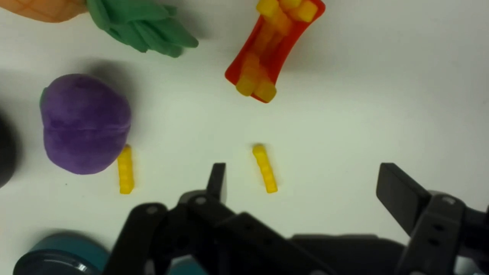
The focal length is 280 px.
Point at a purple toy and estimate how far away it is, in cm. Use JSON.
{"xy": [83, 126], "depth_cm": 21.5}
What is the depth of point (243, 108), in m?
0.264
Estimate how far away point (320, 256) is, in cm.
8.6
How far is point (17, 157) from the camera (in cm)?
28.8
